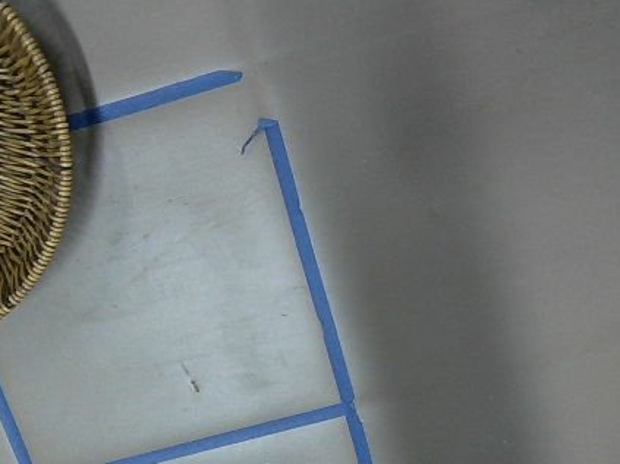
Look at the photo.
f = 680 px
| viewer distance to the surface at [438, 414] | 18.6 in |
| depth reading for the surface at [346, 147] | 17.4 in |
| depth at the surface at [238, 27] | 16.9 in |
| distance from the surface at [438, 414] to the surface at [197, 218] | 8.5 in |
